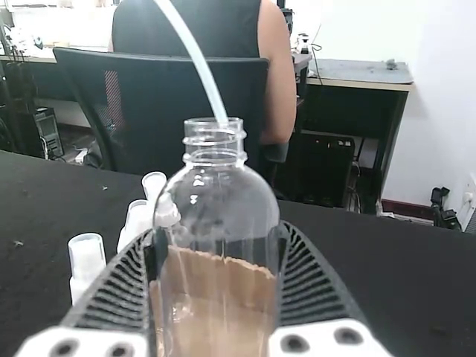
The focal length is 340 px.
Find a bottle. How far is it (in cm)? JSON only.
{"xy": [217, 248], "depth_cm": 11.3}
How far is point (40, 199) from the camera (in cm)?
49.1
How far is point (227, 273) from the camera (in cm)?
11.4
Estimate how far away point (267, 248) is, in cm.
11.6
